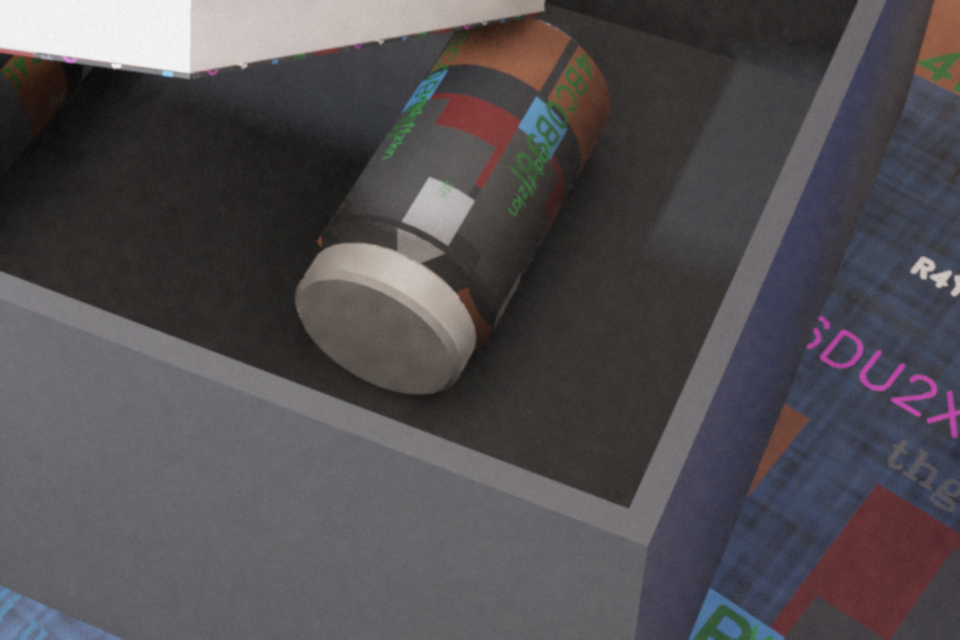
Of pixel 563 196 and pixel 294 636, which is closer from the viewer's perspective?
pixel 294 636

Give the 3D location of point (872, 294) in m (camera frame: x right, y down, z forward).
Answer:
(0.132, -0.009, 0.536)

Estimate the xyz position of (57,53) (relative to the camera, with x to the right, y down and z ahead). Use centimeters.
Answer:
(-9.6, -6.1, 36.4)

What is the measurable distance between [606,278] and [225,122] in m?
0.154

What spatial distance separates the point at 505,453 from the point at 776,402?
0.279 feet

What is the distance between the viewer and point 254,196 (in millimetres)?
562

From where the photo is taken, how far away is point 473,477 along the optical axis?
0.981 ft

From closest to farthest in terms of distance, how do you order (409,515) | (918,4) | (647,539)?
(647,539)
(409,515)
(918,4)

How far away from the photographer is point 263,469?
0.335m

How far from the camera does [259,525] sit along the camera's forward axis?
35.8 cm

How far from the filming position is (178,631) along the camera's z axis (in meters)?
0.438

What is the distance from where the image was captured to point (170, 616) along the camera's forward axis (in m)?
0.432

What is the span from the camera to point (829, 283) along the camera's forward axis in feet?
1.713

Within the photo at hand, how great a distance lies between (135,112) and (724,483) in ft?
0.952

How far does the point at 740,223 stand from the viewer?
55.1 cm

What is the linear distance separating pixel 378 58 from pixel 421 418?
16.2cm

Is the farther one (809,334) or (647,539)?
(809,334)
